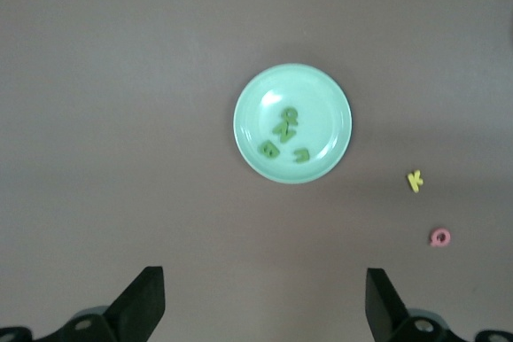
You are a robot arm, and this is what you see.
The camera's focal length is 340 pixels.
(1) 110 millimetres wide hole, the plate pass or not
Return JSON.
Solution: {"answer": false}
